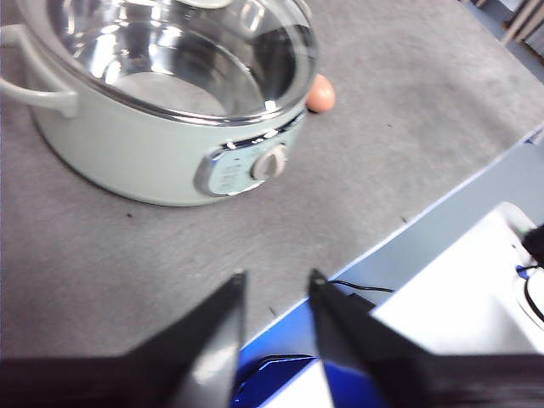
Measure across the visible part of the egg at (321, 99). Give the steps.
True size ≈ 4.5 cm
Edge pixels: (316, 111), (329, 81)
Size in the image = √((329 − 316)² + (111 − 81)²) = 33 px
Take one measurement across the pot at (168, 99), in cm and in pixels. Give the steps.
True size ≈ 20.1 cm
Edge pixels: (23, 102), (303, 102)
Size in the image = 303 − 23 = 280 px
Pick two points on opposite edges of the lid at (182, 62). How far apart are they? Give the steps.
True size ≈ 20.6 cm
Edge pixels: (61, 62), (315, 62)
Size in the image = 315 − 61 = 254 px
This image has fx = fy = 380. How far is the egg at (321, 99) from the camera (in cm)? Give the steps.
Depth = focal length × true size ÷ size in the image = 380 × 4.5 ÷ 33 = 51.8 cm
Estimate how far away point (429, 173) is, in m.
0.546
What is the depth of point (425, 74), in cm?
67.1
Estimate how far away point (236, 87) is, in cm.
44.4
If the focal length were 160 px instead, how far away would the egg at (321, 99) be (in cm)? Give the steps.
Depth = focal length × true size ÷ size in the image = 160 × 4.5 ÷ 33 = 21.8 cm
